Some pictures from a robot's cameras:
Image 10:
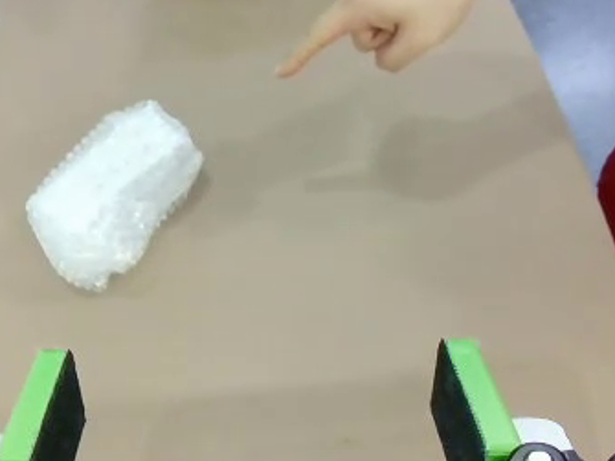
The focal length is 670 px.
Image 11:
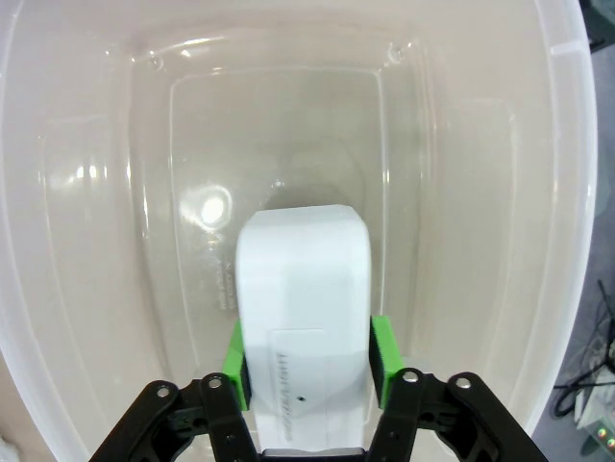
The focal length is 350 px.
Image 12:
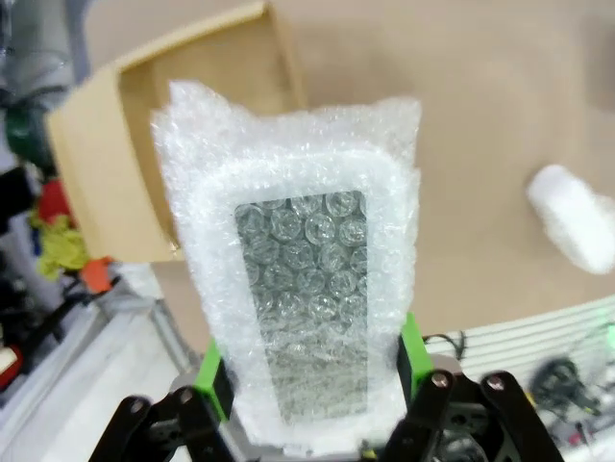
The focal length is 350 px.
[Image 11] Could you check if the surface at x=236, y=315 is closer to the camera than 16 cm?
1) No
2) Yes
1)
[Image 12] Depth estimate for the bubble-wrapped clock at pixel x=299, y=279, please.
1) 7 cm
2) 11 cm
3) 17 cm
2)
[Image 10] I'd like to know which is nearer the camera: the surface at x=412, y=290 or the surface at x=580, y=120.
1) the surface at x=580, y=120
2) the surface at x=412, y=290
2)
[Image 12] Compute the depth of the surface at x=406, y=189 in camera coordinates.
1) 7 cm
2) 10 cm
2)
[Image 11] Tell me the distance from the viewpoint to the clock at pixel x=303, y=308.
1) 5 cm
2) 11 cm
2)
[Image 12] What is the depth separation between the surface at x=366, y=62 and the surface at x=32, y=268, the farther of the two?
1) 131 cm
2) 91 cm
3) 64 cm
1)
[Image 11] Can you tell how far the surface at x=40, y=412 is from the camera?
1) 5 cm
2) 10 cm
2)
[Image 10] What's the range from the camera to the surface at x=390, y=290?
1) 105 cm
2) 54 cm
2)
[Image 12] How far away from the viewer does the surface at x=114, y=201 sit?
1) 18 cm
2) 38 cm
2)
